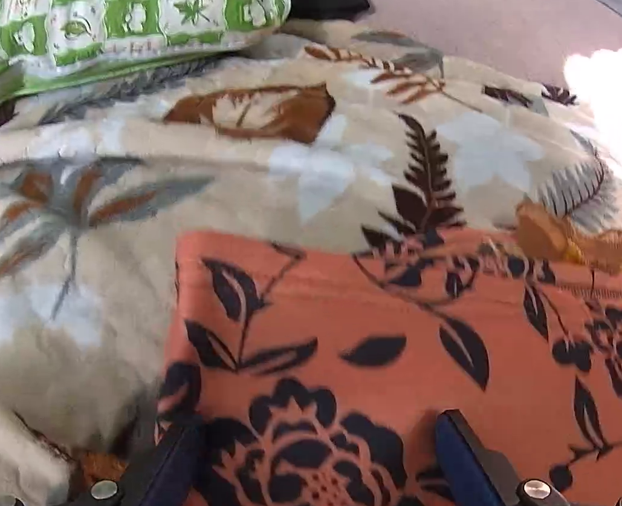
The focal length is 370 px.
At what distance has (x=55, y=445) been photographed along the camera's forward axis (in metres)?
0.100

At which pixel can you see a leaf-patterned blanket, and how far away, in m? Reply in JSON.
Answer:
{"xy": [76, 264], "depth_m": 0.163}

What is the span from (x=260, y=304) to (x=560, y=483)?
5.08 inches

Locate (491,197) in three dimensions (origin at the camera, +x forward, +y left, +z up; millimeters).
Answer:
(231, -122, 42)

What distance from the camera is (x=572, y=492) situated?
0.087 meters

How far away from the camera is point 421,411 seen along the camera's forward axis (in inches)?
4.34

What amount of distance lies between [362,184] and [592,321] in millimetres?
148

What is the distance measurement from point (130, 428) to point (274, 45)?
36.9 cm

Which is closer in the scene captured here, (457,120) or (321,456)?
(321,456)

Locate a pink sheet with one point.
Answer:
(470,3)

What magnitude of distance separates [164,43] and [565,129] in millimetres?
402

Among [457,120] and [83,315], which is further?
[457,120]

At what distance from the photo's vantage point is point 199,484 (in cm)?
9.0

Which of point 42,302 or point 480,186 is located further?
point 480,186

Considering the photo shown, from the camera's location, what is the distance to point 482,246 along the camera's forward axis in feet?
0.558

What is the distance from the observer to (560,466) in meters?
0.095

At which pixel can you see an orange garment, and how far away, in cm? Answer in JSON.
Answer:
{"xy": [439, 356], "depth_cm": 12.5}

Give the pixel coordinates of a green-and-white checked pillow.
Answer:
(76, 3)

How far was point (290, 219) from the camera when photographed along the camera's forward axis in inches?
7.79

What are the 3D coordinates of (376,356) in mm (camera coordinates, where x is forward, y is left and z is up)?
(123, -23, -35)

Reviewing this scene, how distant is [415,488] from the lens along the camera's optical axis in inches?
3.63
